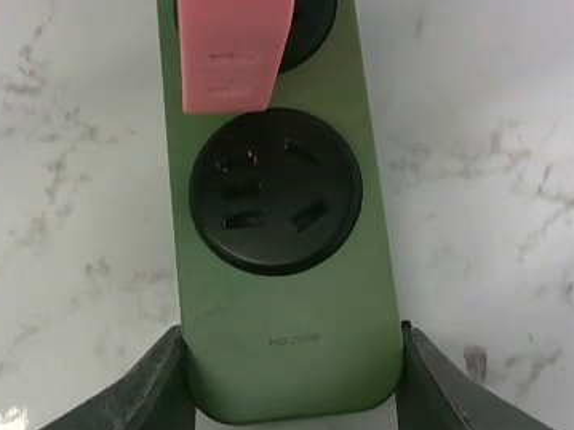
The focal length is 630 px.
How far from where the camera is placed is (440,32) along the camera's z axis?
0.569 feet

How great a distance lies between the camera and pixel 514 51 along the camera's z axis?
6.72 inches

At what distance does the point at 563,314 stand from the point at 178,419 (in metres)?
0.10

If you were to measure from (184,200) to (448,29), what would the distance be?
90 millimetres

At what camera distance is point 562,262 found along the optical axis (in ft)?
0.51

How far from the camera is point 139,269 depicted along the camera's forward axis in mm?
163

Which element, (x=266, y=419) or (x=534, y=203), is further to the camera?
(x=534, y=203)

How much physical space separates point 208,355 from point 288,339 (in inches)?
0.66

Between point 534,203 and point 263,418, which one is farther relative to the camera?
point 534,203

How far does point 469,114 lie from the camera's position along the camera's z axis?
0.549ft

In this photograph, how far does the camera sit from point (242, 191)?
13.2cm

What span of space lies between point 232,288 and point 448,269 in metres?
0.06

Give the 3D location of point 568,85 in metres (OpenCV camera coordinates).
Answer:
(0.076, -0.035, 0.167)

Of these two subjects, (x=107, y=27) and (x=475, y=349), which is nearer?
(x=475, y=349)

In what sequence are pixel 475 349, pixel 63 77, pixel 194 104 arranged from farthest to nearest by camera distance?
pixel 63 77, pixel 475 349, pixel 194 104

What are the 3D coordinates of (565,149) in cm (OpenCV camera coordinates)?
(7.3, -1.7, 16.3)

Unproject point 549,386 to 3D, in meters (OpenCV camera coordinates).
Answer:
(0.065, 0.042, 0.149)

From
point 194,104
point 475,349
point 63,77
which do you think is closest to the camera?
point 194,104

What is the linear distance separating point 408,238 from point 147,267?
0.222 ft

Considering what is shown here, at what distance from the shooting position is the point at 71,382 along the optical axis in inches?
6.18

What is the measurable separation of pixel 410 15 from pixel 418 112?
0.094ft

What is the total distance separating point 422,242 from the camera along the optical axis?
160 mm

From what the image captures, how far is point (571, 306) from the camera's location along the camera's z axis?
15.4 cm
